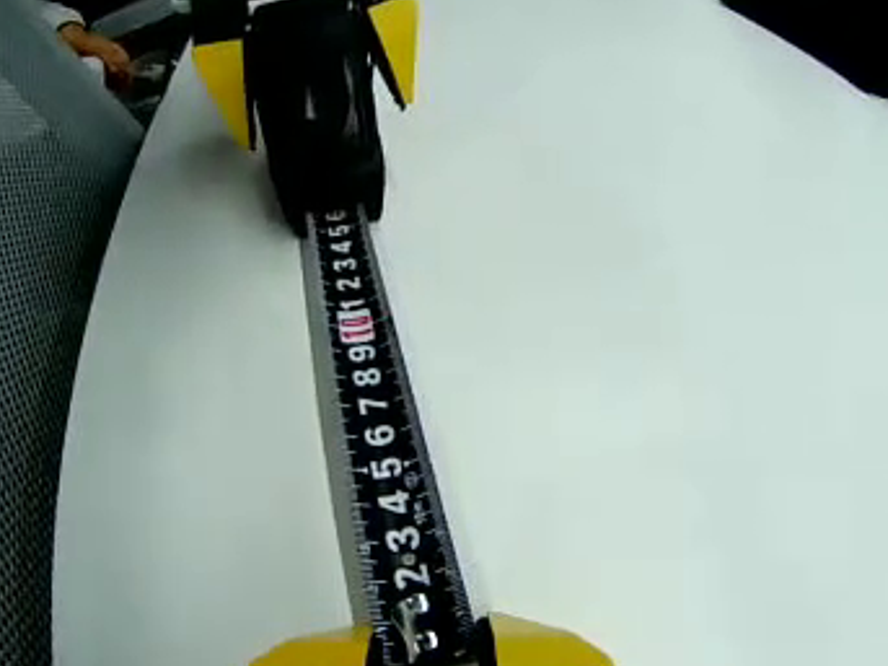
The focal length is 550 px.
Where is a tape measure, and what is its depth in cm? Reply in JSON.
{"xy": [397, 540], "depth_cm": 13.3}
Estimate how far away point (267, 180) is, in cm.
24.5
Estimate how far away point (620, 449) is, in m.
0.154
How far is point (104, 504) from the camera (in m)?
0.151
